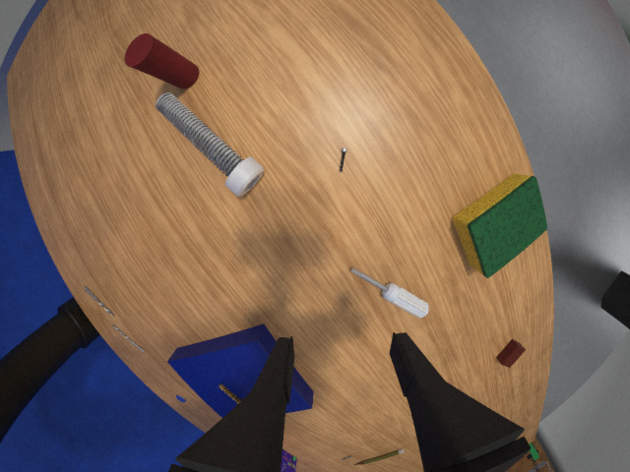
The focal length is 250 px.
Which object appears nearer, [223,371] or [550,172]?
[223,371]

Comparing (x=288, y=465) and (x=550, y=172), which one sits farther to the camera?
(x=550, y=172)

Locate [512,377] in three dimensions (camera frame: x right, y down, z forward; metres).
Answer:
(0.331, 0.237, 0.268)

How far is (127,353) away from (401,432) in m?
0.468

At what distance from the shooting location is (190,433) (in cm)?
50.8

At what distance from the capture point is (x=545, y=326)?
0.239 meters

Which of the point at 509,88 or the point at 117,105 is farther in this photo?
the point at 509,88

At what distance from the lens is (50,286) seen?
14.54 inches

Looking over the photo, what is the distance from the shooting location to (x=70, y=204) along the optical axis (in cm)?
21.4

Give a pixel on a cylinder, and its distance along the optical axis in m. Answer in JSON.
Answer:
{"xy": [160, 62], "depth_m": 0.122}

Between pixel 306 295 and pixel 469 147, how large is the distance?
0.208 meters

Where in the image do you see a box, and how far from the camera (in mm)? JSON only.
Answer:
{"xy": [233, 369], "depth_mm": 228}

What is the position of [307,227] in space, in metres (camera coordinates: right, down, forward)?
(-0.006, -0.007, 0.211)

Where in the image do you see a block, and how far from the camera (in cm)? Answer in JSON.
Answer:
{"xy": [510, 353], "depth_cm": 23.3}

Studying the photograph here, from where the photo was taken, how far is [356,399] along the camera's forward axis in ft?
0.900

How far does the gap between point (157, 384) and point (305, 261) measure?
34.5 cm

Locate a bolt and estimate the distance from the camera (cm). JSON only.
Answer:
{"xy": [343, 158], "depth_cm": 19.1}

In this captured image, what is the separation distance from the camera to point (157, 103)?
0.161m

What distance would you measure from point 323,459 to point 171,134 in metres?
0.575

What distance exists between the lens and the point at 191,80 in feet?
0.554

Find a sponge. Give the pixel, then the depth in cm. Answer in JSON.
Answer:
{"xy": [501, 223], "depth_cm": 16.8}

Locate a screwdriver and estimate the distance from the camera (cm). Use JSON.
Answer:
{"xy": [398, 296], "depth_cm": 20.7}

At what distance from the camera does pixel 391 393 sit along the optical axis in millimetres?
270
